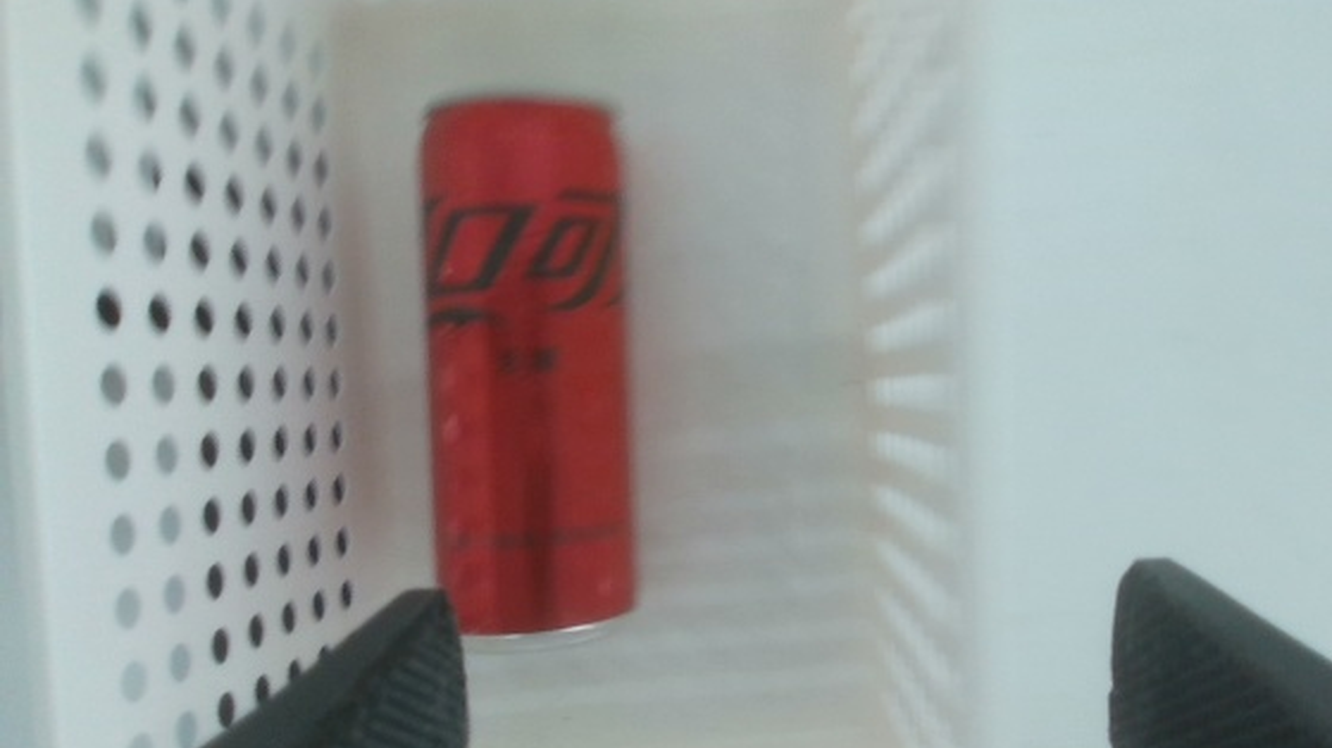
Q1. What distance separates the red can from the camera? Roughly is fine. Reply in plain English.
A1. Its depth is about 26 cm.

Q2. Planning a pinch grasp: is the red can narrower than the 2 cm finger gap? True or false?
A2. False

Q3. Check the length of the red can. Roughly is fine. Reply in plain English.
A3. Maybe 13 cm.

